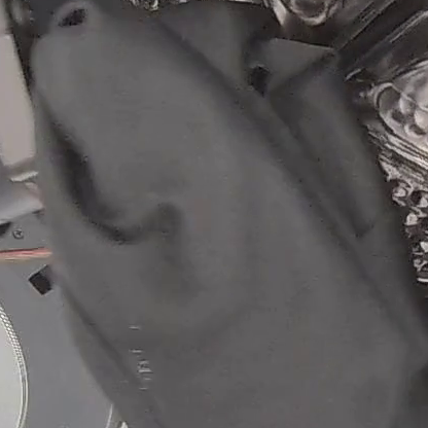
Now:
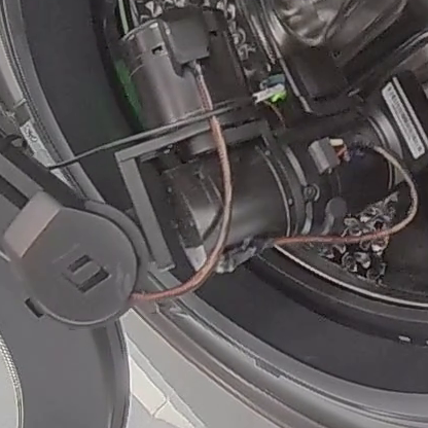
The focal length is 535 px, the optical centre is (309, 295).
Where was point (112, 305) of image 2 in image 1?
moved
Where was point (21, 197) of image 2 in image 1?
moved
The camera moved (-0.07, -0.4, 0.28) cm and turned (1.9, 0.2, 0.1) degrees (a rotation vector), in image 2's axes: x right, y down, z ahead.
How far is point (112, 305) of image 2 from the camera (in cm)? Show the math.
Match in image 1: it moved, so can't triangulate
Depth by eye ≈ 24.1 cm
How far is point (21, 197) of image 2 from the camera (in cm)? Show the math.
Match in image 1: it moved, so can't triangulate
Depth by eye ≈ 22.4 cm
